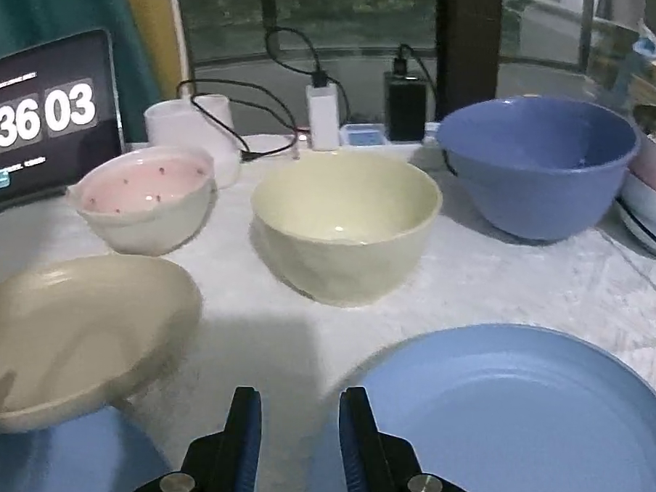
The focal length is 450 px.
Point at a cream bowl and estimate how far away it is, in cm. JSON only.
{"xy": [342, 225], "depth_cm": 34.4}
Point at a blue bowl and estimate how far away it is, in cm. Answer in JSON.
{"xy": [504, 146], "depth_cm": 36.3}
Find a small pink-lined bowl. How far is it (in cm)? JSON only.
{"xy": [153, 189], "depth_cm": 39.5}
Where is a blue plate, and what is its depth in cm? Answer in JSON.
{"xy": [532, 418], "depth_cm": 20.5}
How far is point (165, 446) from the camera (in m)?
0.221
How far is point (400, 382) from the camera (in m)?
0.222
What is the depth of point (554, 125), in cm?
34.1
